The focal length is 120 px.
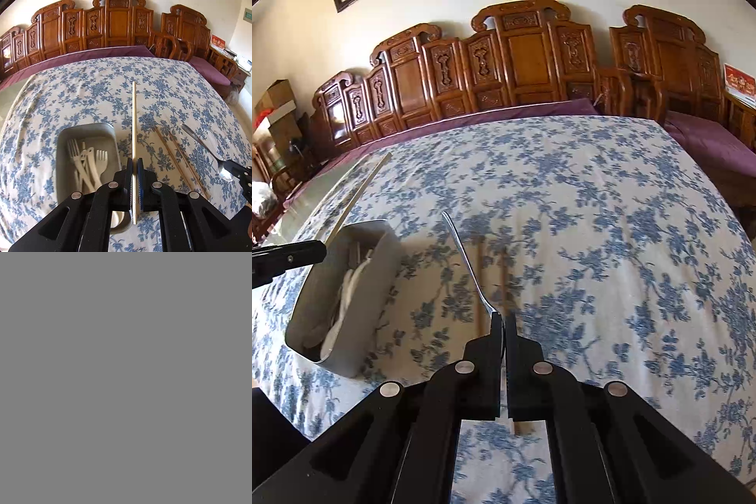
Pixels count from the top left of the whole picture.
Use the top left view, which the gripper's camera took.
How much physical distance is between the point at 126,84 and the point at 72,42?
1.017 metres

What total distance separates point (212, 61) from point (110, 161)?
162.3cm

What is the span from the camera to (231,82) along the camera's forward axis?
1.012 m

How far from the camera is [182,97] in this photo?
0.394 meters

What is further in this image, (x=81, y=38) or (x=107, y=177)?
(x=81, y=38)

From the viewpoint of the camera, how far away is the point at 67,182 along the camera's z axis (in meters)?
0.204

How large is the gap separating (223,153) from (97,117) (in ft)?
1.267

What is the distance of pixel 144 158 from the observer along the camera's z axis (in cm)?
25.7

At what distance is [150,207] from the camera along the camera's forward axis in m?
0.062

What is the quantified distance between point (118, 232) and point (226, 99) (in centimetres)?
183.7

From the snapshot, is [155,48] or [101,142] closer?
[101,142]

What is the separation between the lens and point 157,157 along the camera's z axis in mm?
259

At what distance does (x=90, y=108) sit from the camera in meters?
0.339

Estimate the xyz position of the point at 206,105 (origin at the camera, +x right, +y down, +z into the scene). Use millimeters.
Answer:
(309, -86, 383)

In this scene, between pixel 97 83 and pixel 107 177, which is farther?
pixel 97 83

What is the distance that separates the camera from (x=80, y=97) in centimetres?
36.3

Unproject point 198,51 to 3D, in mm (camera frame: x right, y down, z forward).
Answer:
(898, -964, 1089)
